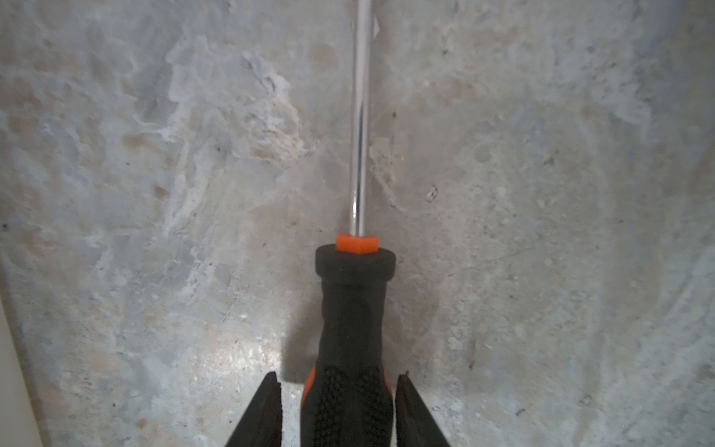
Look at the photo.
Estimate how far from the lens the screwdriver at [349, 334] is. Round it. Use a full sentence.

The distance from the camera to the screwdriver at [349, 334] is 3 in.

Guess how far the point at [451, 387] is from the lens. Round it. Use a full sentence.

From the lens, the point at [451, 387] is about 4 in away.

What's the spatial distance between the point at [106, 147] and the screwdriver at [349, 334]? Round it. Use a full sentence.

The segment joining the point at [106, 147] and the screwdriver at [349, 334] has a length of 4 in.

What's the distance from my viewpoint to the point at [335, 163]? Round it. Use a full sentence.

The distance from the camera to the point at [335, 163] is 4 in.

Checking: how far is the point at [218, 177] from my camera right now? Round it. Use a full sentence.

Measured from the camera, the point at [218, 177] is 4 in away.

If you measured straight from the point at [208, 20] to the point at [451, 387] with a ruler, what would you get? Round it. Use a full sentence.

A straight line from the point at [208, 20] to the point at [451, 387] would be 6 in long.

